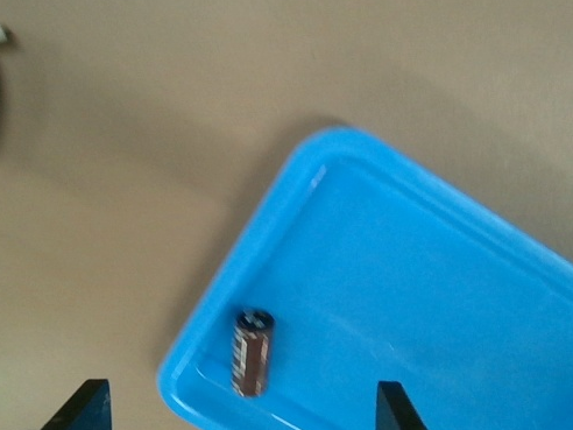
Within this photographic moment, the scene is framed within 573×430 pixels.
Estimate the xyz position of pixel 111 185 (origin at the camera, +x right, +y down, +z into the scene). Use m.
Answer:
(-0.127, -0.021, 0.324)

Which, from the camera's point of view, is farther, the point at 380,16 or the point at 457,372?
the point at 457,372

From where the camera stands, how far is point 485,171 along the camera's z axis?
29.1cm

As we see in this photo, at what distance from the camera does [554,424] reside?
0.346m

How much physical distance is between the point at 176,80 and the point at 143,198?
87 millimetres

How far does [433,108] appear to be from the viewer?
0.283 meters

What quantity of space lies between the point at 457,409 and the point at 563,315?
0.108m

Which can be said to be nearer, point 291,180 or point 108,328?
point 291,180

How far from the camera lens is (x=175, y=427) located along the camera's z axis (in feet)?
1.293

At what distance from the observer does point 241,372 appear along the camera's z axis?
334 millimetres

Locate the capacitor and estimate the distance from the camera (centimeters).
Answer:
(252,352), 32.5 centimeters

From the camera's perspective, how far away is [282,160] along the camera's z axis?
0.304 metres

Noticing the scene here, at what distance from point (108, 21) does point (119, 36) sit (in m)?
0.011

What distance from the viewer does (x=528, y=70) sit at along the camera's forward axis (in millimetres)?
270

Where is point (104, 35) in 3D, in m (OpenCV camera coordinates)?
(-0.118, -0.116, 0.291)

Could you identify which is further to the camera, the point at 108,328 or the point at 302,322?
the point at 108,328

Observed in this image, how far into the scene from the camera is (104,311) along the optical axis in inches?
14.24

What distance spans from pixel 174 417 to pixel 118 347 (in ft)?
0.271

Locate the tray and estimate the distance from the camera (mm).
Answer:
[454,288], 318 mm
